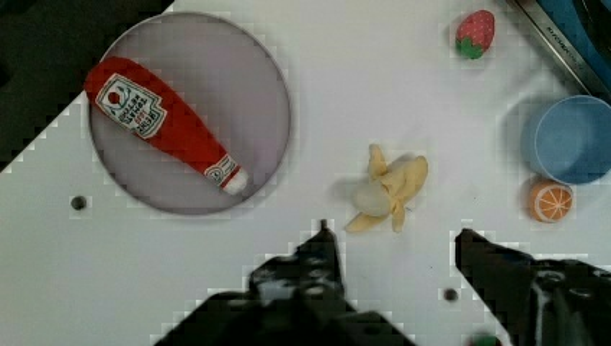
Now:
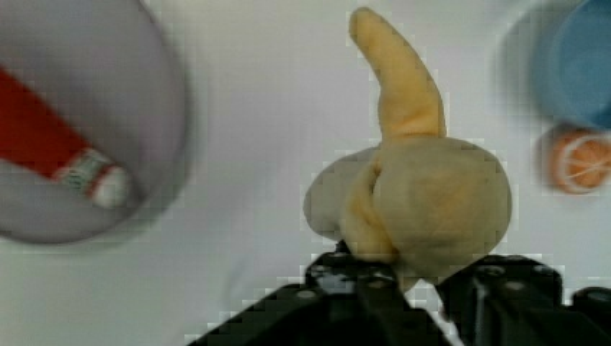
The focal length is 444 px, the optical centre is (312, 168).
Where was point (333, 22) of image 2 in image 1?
[253, 22]
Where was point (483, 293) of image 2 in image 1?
on the gripper
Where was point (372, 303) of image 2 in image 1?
on the gripper
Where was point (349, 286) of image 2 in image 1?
on the gripper
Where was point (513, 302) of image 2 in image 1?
on the gripper
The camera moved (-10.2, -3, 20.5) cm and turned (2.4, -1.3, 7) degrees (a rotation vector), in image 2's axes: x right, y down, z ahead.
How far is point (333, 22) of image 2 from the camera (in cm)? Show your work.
Match in image 1: (253, 22)
Lens distortion: small
With the camera's turn undone = (253, 22) rotated by (-2.4, 1.3, -7) degrees = (248, 50)
Disparity in x = 248 - 333 = -85 px
Pixels from centre = 248 - 312 = -64 px
Depth = (focal length * move right - pixels from centre * move ahead) / disparity = (444 * (-10.2) - (-64) * 20.5) / (-85) = (-4528.8 - (-1312)) / (-85) = -3216.8 / (-85) = 37.8 cm
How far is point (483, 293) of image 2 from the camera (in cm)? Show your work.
Match in image 1: it moves with the camera, so can't triangulate
Depth: about 12.7 cm
